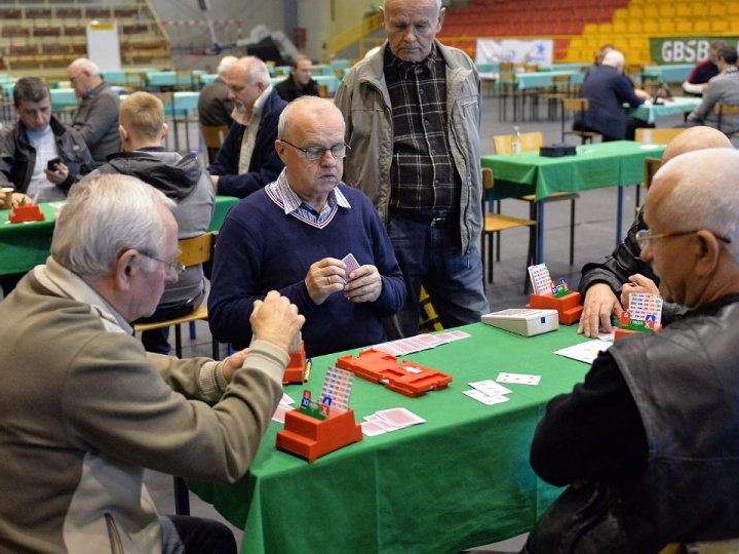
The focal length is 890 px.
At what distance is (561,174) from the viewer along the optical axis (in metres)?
5.87

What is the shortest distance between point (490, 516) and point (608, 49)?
365 inches

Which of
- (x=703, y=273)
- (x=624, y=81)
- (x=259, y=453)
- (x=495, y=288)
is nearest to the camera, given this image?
(x=703, y=273)

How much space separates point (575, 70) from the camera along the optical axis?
17662 millimetres

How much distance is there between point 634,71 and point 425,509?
16.6 metres

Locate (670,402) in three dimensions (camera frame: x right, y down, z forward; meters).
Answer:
(0.45, 0.19, 1.34)

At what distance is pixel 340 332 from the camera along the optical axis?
8.40ft

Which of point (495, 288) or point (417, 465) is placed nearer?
point (417, 465)

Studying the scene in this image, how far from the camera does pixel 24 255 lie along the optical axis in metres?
4.14

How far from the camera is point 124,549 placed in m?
1.52

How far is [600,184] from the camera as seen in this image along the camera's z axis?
6148mm

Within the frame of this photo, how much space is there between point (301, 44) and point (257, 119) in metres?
22.2

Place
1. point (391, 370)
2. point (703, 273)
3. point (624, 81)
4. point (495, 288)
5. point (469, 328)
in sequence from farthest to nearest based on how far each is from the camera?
1. point (624, 81)
2. point (495, 288)
3. point (469, 328)
4. point (391, 370)
5. point (703, 273)

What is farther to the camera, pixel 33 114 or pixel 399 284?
pixel 33 114

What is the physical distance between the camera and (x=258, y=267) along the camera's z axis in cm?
253

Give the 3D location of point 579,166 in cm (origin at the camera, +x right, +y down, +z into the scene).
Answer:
(141, -74, 596)

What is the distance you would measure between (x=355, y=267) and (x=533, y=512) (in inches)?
32.9

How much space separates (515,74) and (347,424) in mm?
15278

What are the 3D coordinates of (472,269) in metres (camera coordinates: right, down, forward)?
(0.40, -0.03, 3.42)

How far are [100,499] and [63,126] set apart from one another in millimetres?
3828

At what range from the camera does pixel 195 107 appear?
41.3 feet

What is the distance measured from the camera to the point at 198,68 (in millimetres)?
23940

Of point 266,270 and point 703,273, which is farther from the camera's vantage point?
point 266,270
